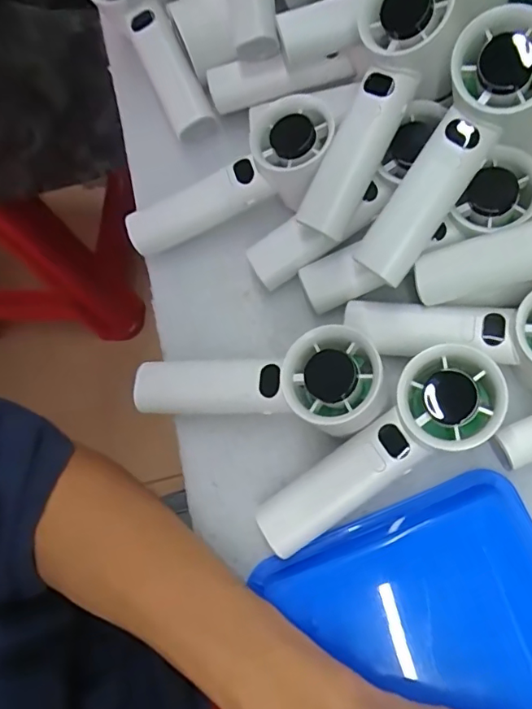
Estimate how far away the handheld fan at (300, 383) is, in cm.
32.1
